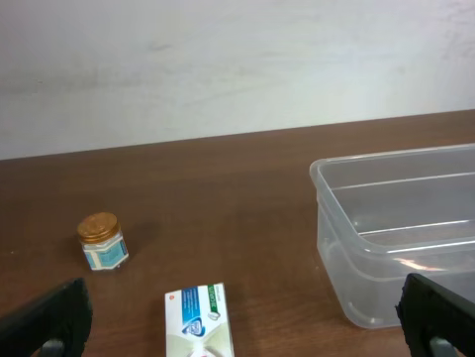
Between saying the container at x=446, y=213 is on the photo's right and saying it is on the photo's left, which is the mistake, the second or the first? the second
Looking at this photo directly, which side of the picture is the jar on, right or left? left
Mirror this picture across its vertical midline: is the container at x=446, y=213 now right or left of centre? left
